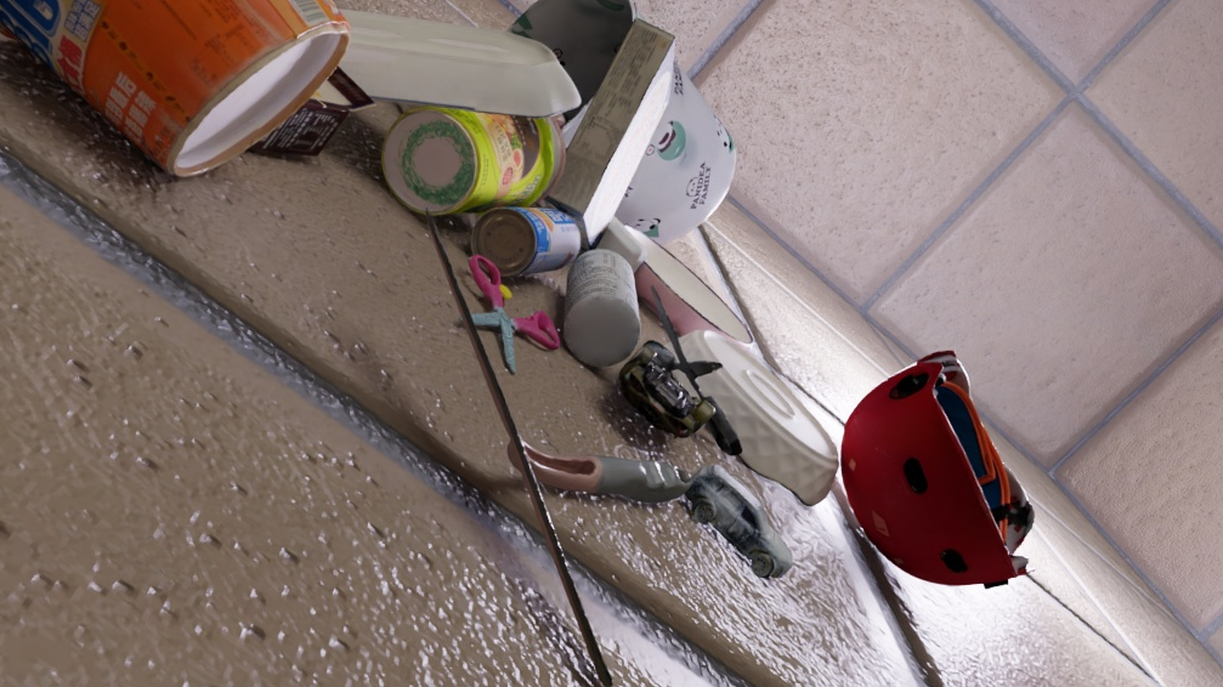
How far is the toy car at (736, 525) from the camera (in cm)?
74.9
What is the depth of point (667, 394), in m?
0.811
